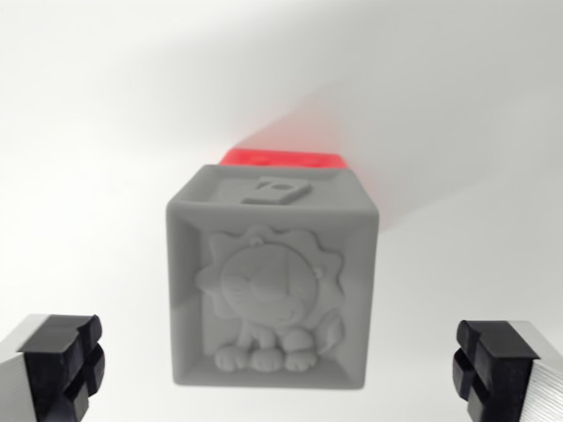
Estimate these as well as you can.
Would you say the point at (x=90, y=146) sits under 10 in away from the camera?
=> yes
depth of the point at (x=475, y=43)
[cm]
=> About 20 cm from the camera.
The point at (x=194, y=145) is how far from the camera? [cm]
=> I'd estimate 22 cm.
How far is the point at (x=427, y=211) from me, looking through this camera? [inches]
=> Close to 9 in.
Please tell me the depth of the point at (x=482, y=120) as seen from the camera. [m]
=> The point at (x=482, y=120) sits about 0.21 m away.
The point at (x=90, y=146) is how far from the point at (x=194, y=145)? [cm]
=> Roughly 5 cm.
